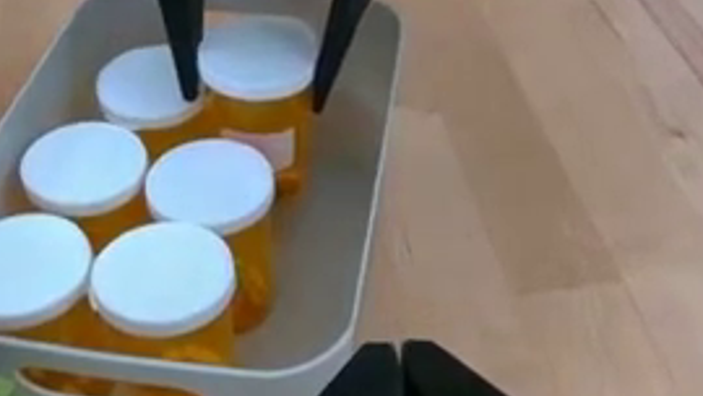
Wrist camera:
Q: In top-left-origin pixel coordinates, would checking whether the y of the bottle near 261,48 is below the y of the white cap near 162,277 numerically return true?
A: yes
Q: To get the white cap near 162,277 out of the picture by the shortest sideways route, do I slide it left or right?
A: left
